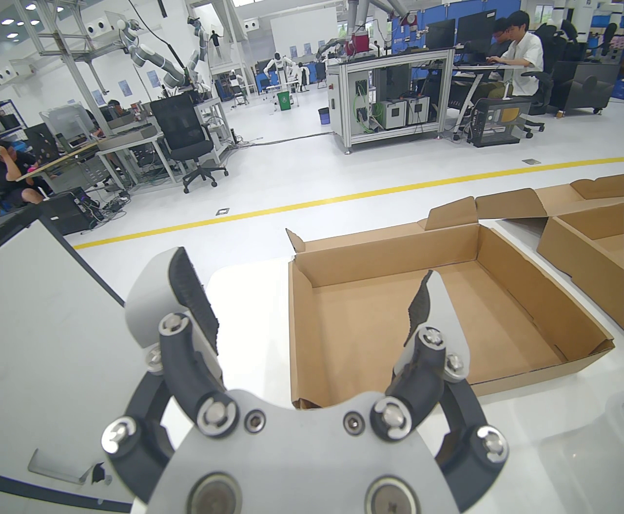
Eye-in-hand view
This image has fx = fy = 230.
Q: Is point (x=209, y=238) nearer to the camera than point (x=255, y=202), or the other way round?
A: Point (x=209, y=238) is nearer the lens.
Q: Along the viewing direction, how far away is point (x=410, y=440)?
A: About 0.06 metres.
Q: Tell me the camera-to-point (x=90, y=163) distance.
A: 3.09 metres or so.
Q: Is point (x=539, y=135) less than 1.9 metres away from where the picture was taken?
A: no
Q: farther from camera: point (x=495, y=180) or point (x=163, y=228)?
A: Point (x=163, y=228) is deeper.
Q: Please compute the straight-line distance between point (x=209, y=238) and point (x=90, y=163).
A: They're about 2.71 metres apart.
